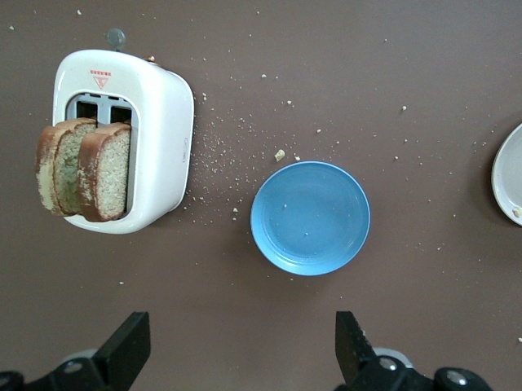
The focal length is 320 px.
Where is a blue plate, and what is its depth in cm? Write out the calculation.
Location: (311, 209)
Endpoints: (251, 218), (369, 218)
Size in pixels = 369 - 251 = 118 px
True size: about 19.6 cm
Distance = focal length * true size / size in pixels = 320 * 19.6 / 118 = 53.2 cm
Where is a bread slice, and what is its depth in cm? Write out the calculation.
Location: (103, 150)
Endpoints: (99, 222), (105, 126)
Size in pixels = sqrt((105 - 99)^2 + (222 - 126)^2) = 96 px
True size: about 10.4 cm
Distance = focal length * true size / size in pixels = 320 * 10.4 / 96 = 34.7 cm
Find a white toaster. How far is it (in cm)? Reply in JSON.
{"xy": [108, 85], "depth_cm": 36.0}
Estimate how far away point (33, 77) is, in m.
0.517
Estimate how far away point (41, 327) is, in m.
0.620
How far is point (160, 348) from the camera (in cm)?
61.9
